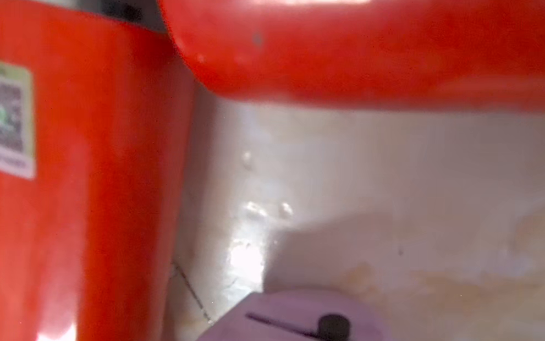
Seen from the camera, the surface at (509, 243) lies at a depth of 0.069 metres.
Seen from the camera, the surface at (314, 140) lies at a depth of 0.077 metres.
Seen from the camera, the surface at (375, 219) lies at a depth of 0.077 metres.
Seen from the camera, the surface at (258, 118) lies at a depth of 0.079 metres.
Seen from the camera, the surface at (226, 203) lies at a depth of 0.086 metres.
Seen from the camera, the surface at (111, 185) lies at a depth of 0.064 metres.
